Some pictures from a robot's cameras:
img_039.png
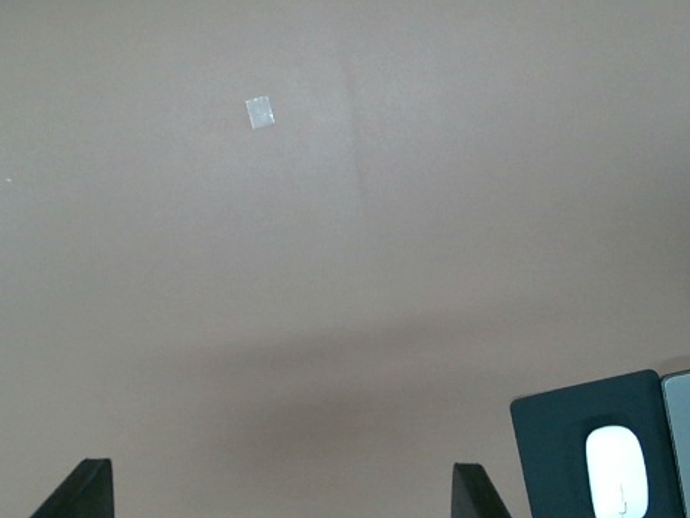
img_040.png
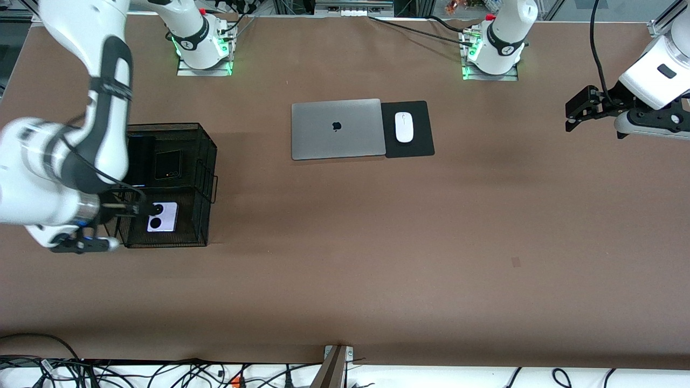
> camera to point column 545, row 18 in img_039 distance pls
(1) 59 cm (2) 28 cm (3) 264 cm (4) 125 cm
1
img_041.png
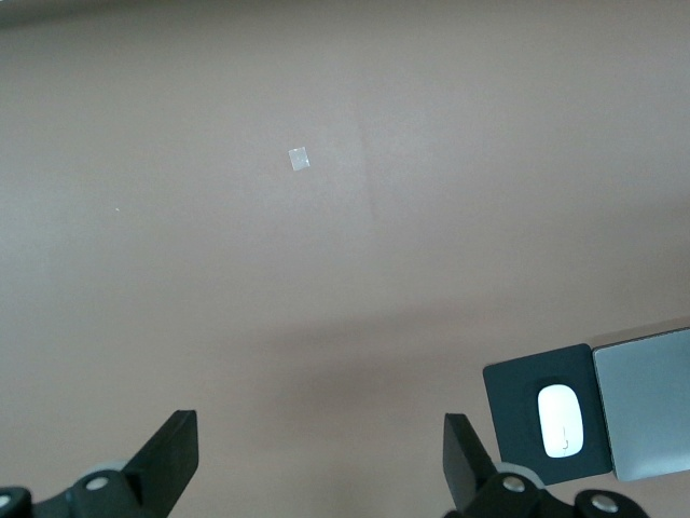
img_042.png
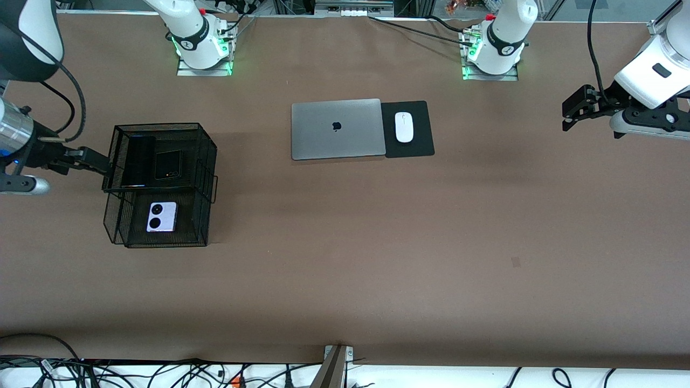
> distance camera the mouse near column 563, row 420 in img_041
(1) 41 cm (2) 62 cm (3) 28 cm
2
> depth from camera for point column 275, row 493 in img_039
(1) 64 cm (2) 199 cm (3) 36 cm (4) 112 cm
1
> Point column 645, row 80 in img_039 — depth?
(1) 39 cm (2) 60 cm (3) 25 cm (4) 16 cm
2
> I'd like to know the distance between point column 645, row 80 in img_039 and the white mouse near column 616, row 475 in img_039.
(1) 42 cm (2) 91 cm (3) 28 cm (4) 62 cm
1
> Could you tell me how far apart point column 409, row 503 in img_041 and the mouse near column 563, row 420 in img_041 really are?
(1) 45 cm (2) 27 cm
2
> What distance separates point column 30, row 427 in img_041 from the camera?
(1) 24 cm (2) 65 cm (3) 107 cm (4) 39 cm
2
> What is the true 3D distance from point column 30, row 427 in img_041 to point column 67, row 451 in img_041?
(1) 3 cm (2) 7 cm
2
